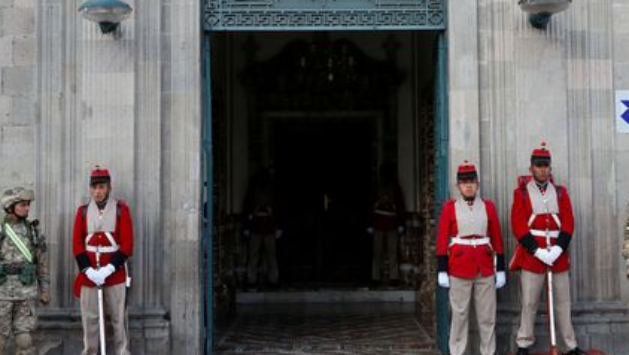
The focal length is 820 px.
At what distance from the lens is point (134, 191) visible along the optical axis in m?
8.05

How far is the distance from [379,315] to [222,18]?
5.14 meters

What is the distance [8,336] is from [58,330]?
632mm

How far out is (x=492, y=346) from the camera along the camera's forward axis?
25.8ft

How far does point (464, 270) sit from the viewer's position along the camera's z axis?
7.74 metres

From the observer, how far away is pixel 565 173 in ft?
26.7

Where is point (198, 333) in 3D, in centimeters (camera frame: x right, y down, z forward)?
(-115, 155, 821)

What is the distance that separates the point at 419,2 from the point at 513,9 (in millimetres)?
956

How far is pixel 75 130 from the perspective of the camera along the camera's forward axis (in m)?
8.13

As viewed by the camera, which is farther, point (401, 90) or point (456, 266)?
point (401, 90)

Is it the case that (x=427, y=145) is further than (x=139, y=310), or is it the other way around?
(x=427, y=145)

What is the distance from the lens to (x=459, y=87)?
27.1 ft

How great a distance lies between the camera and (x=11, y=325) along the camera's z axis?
740 centimetres

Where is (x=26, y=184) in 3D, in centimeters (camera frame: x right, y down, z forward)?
(-288, 7, 823)

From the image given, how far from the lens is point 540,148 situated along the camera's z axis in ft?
26.4

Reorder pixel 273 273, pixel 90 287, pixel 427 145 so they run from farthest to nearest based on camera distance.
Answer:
pixel 273 273, pixel 427 145, pixel 90 287

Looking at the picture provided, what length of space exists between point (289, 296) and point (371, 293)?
1.28m

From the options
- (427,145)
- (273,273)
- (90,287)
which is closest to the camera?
(90,287)

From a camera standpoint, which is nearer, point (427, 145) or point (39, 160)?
point (39, 160)

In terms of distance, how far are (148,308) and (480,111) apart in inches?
151

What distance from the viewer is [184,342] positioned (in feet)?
26.8

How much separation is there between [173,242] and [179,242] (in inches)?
2.4

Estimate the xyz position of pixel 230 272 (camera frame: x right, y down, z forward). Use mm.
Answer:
(-1223, 1375, 11954)
